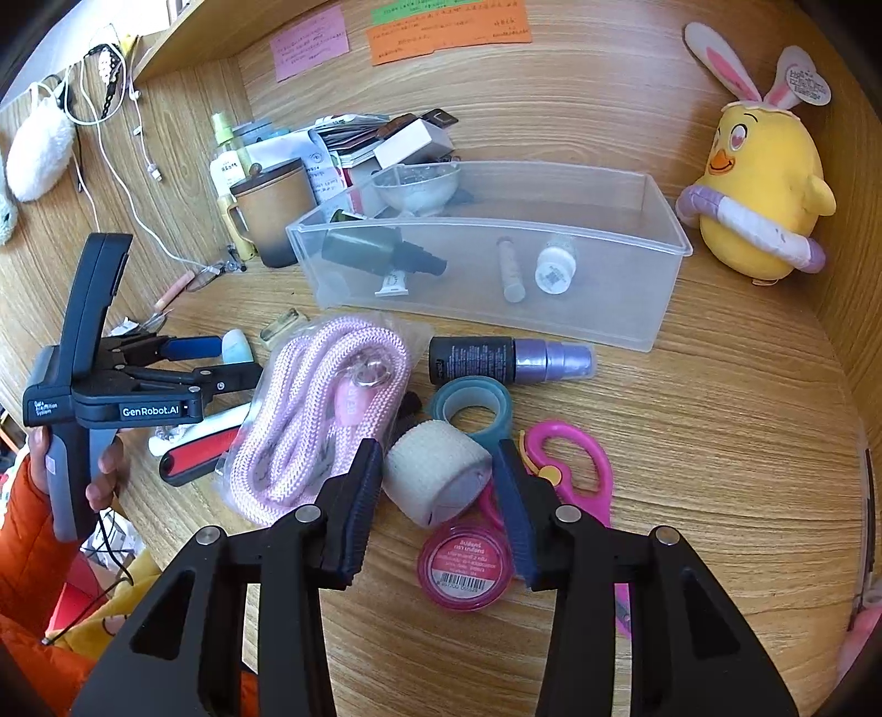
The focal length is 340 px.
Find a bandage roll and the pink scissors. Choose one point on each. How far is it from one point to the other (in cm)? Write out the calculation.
Bandage roll: at (436, 471), depth ~ 11.0 cm
Pink scissors: at (537, 461), depth ~ 13.9 cm
Offset in the image plane ~ 4.5 cm
Depth offset = 13.9 - 11.0 = 2.9 cm
Straight-line distance = sqrt(offset in the image plane**2 + depth offset**2) = sqrt(4.5**2 + 2.9**2) = 5.4 cm
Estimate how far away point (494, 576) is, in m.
0.11
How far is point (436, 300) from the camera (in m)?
0.23
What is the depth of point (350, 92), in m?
0.36
